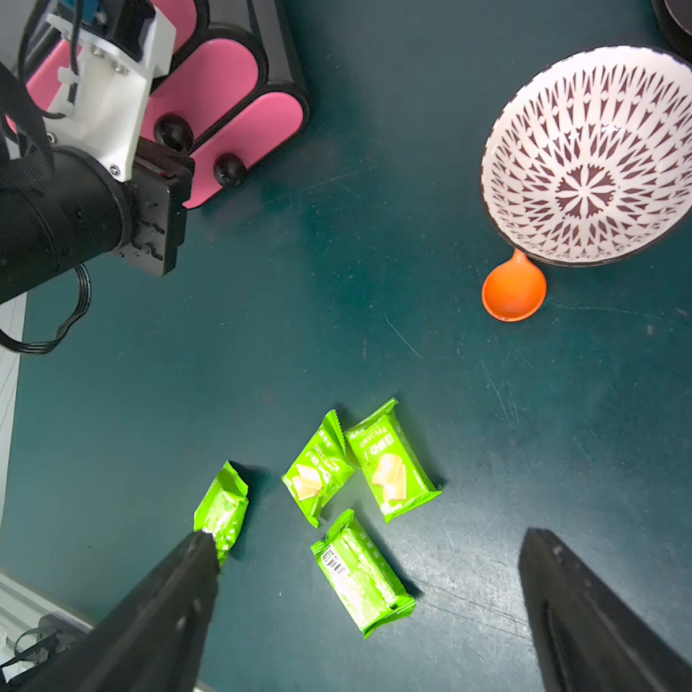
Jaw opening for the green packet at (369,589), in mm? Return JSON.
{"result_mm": 45}
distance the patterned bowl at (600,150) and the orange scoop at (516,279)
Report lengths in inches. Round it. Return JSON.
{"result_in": 3}
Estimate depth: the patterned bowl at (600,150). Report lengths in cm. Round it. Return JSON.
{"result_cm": 24}
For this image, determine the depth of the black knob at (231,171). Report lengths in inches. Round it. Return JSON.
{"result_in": 15}
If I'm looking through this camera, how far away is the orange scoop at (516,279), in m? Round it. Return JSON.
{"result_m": 0.28}
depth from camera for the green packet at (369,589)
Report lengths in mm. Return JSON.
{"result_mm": 291}
